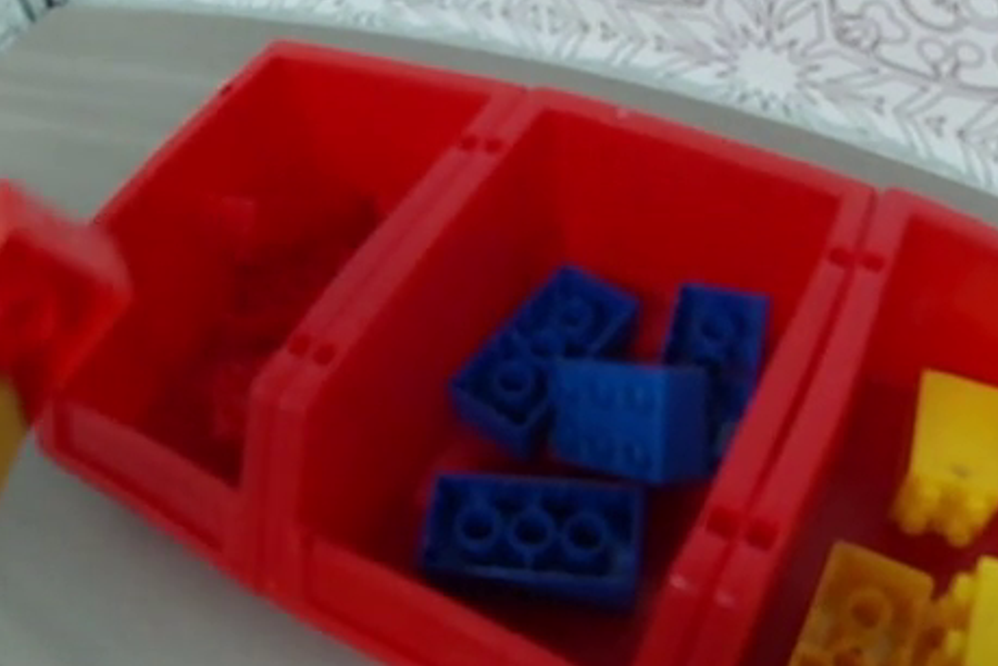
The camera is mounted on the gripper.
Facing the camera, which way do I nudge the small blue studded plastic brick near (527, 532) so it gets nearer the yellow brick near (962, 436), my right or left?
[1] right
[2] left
2
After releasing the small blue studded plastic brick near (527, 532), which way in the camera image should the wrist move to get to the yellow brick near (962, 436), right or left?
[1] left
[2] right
2
